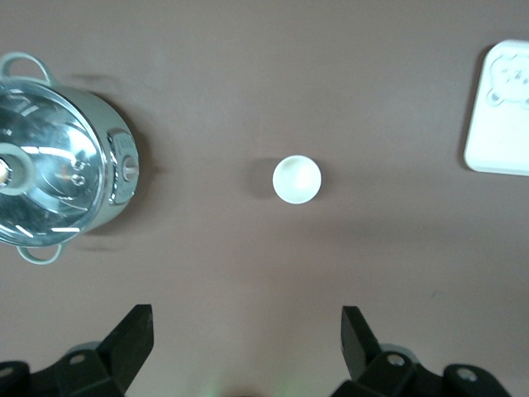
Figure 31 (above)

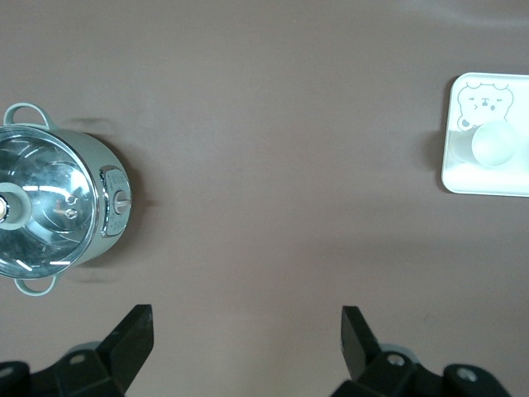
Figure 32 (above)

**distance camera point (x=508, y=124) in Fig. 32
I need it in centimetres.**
54.7cm.

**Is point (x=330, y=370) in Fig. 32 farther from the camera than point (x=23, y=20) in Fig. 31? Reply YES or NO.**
YES.

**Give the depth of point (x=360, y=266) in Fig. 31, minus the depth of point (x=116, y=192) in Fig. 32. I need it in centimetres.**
9.6cm.

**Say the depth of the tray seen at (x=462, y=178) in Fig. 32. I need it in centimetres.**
60.0cm.

